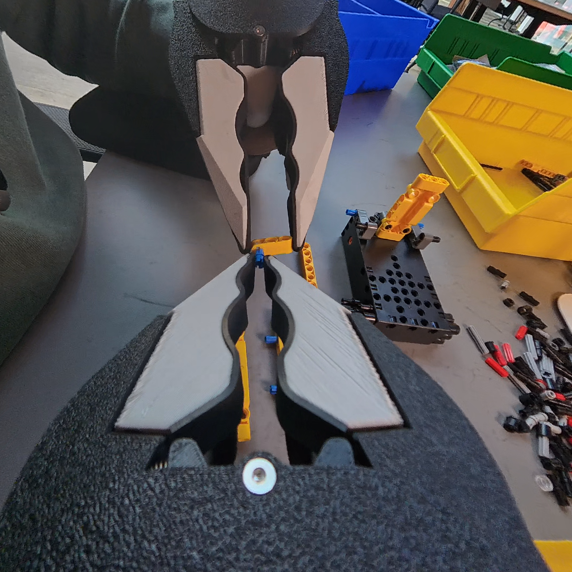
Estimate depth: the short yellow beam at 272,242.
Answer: Around 160 millimetres.
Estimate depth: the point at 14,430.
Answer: Around 128 millimetres.
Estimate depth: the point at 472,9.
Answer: Around 3165 millimetres.
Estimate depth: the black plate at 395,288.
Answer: Around 221 millimetres.
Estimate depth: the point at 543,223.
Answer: Around 289 millimetres.
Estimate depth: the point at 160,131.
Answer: Around 264 millimetres.
